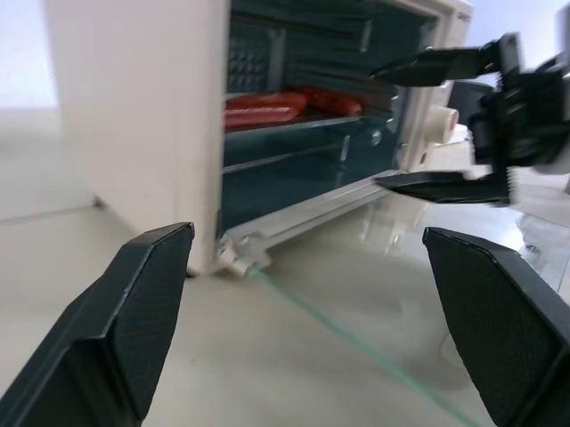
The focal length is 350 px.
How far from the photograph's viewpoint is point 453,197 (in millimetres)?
213

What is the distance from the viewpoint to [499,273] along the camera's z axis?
70 mm

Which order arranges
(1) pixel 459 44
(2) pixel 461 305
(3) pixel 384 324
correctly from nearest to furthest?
(2) pixel 461 305
(3) pixel 384 324
(1) pixel 459 44

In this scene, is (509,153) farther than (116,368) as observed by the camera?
Yes

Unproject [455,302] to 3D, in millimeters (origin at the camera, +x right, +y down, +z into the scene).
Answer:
(42, 21, 85)

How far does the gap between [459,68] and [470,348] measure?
8.83 inches

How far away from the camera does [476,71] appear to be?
0.237 meters

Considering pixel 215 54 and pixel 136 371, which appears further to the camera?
pixel 215 54

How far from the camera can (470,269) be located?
7.9 cm

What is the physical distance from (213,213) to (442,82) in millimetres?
193

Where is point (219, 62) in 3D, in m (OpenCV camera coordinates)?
(-0.029, -0.068, 0.157)

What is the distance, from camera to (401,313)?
223 millimetres

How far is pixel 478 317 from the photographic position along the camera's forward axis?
0.247 ft

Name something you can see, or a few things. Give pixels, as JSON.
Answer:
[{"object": "door", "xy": [374, 338]}]

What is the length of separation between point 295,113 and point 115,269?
300 mm

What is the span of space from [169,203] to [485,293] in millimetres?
176

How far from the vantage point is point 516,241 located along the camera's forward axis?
326 millimetres

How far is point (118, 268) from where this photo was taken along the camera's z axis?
0.225 feet
